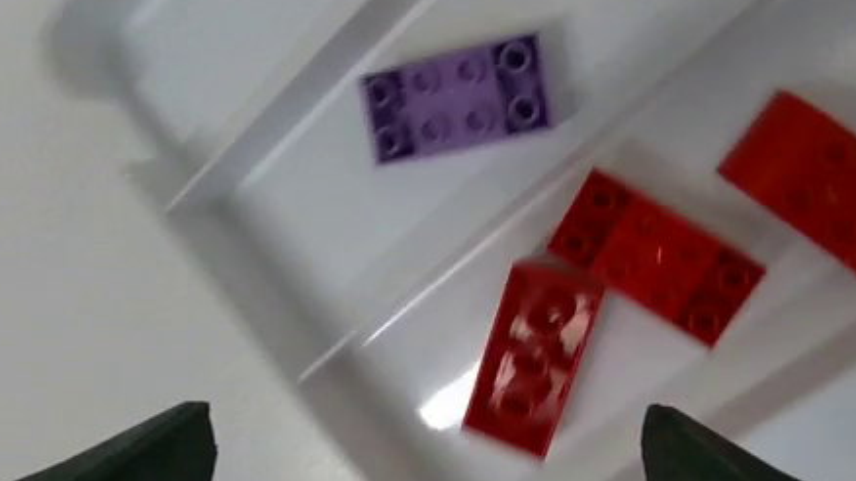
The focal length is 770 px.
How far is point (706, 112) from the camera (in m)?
0.252
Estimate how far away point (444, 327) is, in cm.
29.5
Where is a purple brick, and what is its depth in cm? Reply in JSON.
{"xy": [466, 96], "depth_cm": 25.5}
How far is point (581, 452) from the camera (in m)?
0.288
